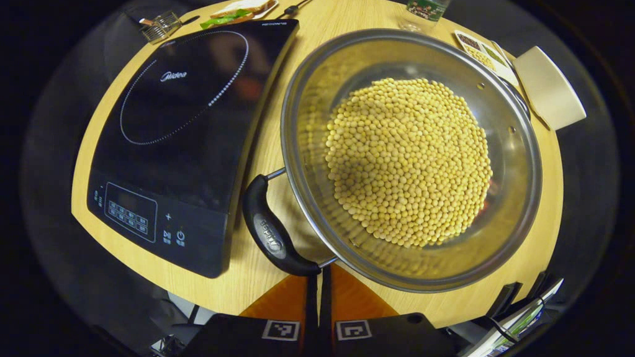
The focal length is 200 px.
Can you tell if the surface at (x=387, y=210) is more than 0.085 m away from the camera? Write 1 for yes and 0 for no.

1

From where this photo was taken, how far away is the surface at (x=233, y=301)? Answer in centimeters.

approximately 17.1 cm

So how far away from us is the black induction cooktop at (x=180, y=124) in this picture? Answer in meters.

approximately 0.158 m

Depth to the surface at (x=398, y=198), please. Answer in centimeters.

approximately 18.5 cm

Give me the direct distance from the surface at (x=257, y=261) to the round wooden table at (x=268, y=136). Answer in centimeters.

approximately 14.6 cm

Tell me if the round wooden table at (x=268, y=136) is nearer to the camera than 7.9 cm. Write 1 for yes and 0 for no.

0

